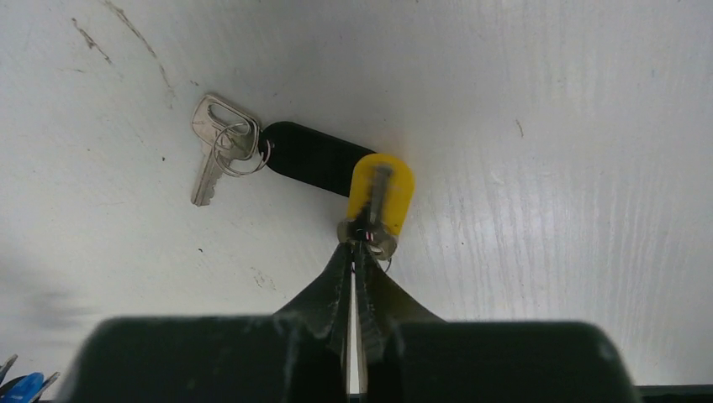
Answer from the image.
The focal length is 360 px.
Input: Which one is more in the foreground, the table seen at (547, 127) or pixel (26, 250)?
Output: It looks like the table seen at (547, 127) is nearer.
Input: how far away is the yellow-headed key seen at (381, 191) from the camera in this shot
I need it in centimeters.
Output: I'd estimate 12.9 centimeters.
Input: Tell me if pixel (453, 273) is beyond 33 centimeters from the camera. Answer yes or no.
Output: no
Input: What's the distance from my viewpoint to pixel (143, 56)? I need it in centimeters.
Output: Close to 11.8 centimeters.
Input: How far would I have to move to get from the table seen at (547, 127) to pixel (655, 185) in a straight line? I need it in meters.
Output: It's about 0.045 meters.
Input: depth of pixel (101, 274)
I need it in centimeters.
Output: About 19.4 centimeters from the camera.
